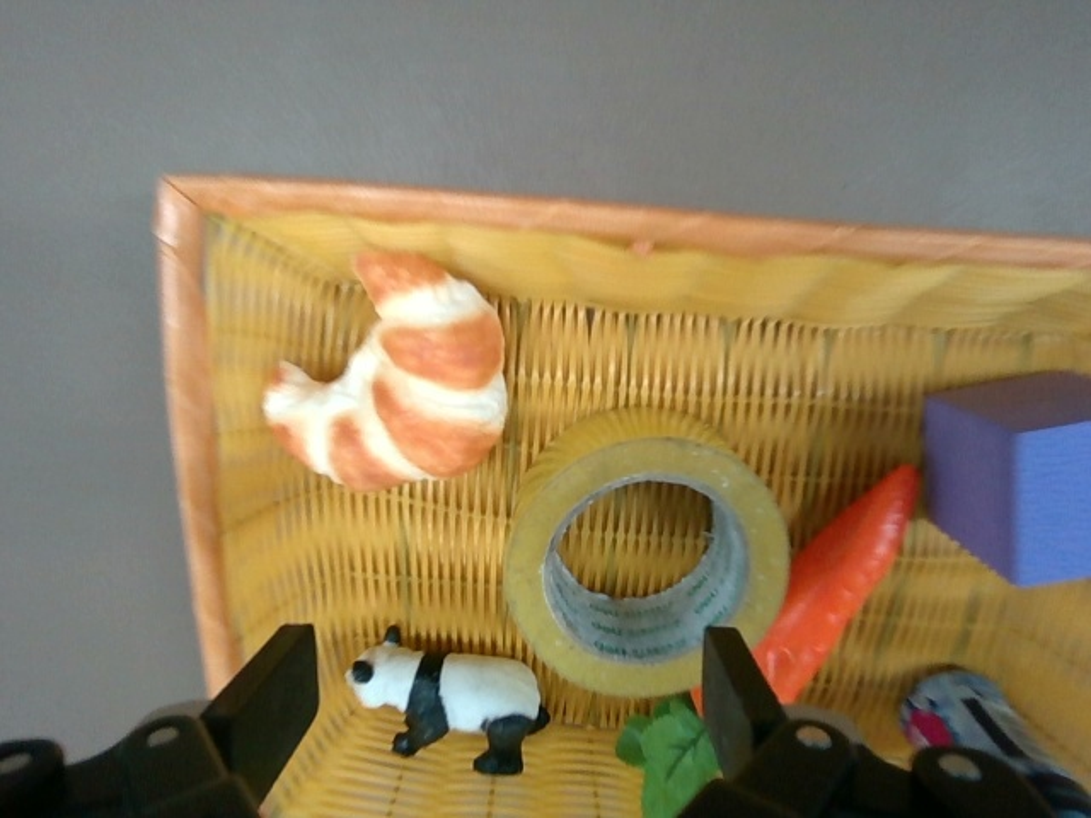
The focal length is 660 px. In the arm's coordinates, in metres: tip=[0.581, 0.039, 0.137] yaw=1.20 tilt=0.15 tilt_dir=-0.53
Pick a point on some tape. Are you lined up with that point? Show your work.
Tape: at (634, 646)
Spot straight below the gripper: (529, 523)
Error right in the picture ≈ 0.043 m
Error up in the picture ≈ -0.063 m
Picture right, in the arm's axes = (cos(yaw), sin(yaw)) = (cos(1.20), sin(1.20)) = (0.362, 0.932)
Picture up, in the arm's axes = (-sin(yaw), cos(yaw)) = (-0.932, 0.362)
Move = error right × picture right + error up × picture up = 0.043 × (0.362, 0.932) + (-0.063) × (-0.932, 0.362) = (0.074, 0.017) m
New position = tip + move = (0.581, 0.039) + (0.074, 0.017) = (0.655, 0.056) m
Length of the move = √(0.074² + 0.017²) = 0.076 m
Lined up (within 0.02 m)? 0.076 ≥ 0.02, so no
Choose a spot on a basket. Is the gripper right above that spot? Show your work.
Basket: at (802, 336)
Spot straight below the gripper: (529, 523)
Error right in the picture ≈ 0.115 m
Error up in the picture ≈ 0.065 m
Picture right, in the arm's axes = (cos(yaw), sin(yaw)) = (cos(1.20), sin(1.20)) = (0.362, 0.932)
Picture up, in the arm's axes = (-sin(yaw), cos(yaw)) = (-0.932, 0.362)
Move = error right × picture right + error up × picture up = 0.115 × (0.362, 0.932) + 0.065 × (-0.932, 0.362) = (-0.019, 0.131) m
New position = tip + move = (0.581, 0.039) + (-0.019, 0.131) = (0.562, 0.170) m
Length of the move = √((-0.019)² + 0.131²) = 0.132 m
Lined up (within 0.02 m)? 0.132 ≥ 0.02, so no
